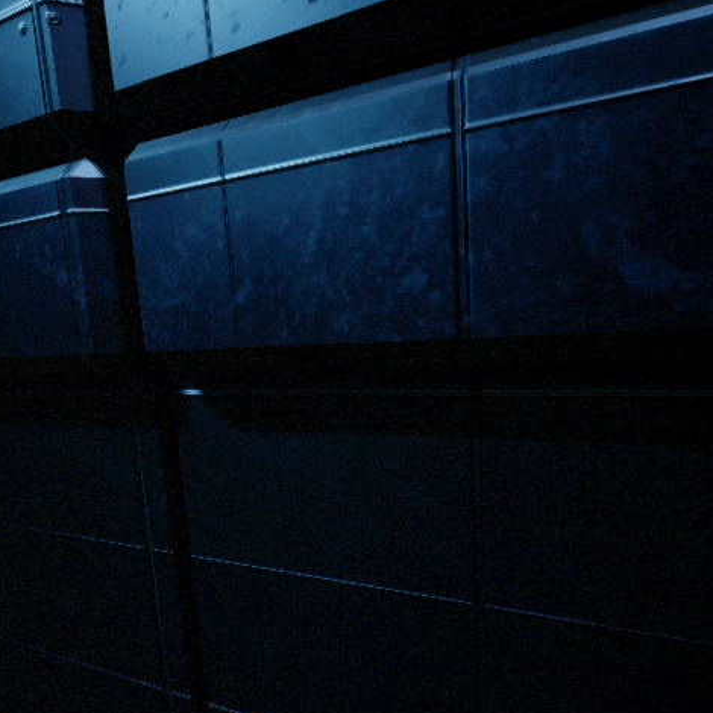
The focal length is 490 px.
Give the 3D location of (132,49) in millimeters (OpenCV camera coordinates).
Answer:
(-766, -1042, 1668)

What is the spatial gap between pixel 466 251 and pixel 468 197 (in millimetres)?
139

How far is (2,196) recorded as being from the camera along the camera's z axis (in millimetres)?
1960

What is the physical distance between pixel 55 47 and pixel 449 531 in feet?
7.45

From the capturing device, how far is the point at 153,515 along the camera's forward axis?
2.15 m

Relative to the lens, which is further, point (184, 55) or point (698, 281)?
point (184, 55)

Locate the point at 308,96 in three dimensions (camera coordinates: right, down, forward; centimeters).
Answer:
(-17, -88, 170)

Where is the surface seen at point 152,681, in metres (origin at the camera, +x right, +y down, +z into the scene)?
(-1.02, 1.63, 2.28)

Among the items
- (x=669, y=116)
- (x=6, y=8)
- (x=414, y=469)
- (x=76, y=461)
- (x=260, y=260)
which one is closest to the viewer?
(x=669, y=116)

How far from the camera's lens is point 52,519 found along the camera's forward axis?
7.88 feet

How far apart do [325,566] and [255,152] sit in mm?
1522

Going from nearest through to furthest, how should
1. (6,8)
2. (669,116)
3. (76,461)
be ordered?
(669,116)
(6,8)
(76,461)

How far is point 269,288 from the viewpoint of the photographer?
1.59 metres

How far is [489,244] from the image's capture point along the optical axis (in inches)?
53.2

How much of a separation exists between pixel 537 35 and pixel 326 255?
2.77ft

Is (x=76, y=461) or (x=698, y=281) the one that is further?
(x=76, y=461)

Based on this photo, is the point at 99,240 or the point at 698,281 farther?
the point at 99,240

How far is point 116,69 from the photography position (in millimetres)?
1699

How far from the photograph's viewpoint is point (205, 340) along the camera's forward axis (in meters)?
1.70

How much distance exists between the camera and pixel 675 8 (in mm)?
1217

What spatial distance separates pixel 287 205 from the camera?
154 cm

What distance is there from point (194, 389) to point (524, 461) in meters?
1.30

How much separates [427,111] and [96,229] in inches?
52.0
